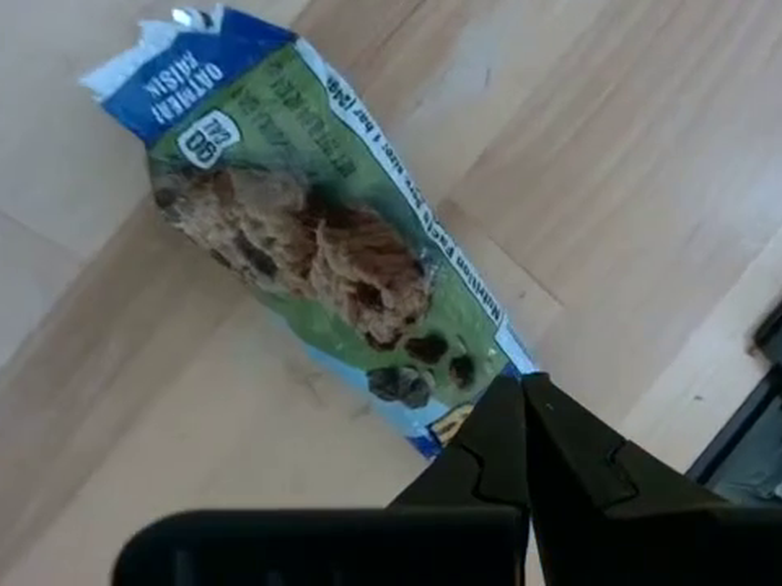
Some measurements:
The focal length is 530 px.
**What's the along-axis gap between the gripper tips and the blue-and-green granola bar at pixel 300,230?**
Approximately 0.6 cm

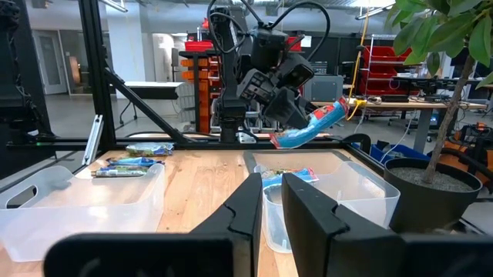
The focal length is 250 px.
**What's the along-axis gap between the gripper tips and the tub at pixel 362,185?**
Approximately 28.7 cm

